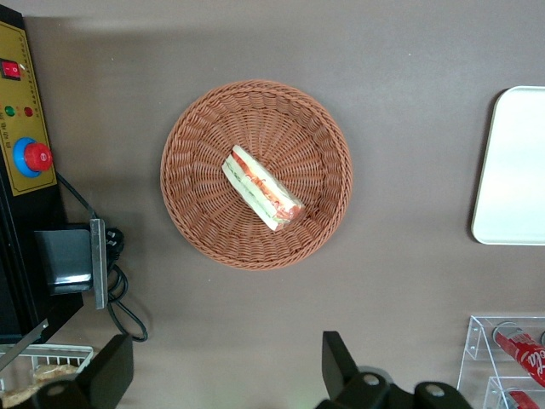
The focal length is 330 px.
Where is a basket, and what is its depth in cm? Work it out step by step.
Position in the image: (196, 128)
Opposite edges: (165, 203), (348, 147)
Span in pixels = √((348 - 165)² + (203 - 147)²) = 191 px
Actual span ≈ 29.1 cm
Depth = focal length × actual span / span in pixels = 330 × 29.1 / 191 = 50.3 cm
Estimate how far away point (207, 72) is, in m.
0.518
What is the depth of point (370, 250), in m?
0.596
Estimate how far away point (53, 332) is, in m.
0.520
